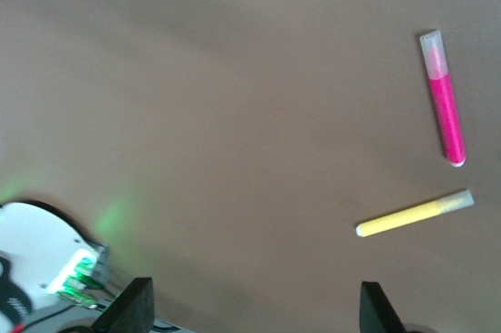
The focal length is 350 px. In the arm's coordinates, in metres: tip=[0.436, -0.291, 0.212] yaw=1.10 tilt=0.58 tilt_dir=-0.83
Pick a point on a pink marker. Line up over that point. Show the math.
Pink marker: pixel (432, 45)
Where the gripper would land: (317, 105)
Gap right in the image ≈ 0.089 m
Gap up in the image ≈ 0.064 m
Image right, in the arm's axes = (cos(yaw), sin(yaw)) = (cos(1.10), sin(1.10)) = (0.454, 0.891)
Image up, in the arm's axes = (-sin(yaw), cos(yaw)) = (-0.891, 0.454)
Move = gap right * image right + gap up * image up = 0.089 * (0.454, 0.891) + 0.064 * (-0.891, 0.454) = (-0.017, 0.108) m
Target = tip + move = (0.436, -0.291) + (-0.017, 0.108) = (0.419, -0.183) m
Distance to move = sqrt((-0.017)^2 + 0.108^2) = 0.109 m
Lined up already (within 0.02 m)? 0.109 >= 0.02, so no
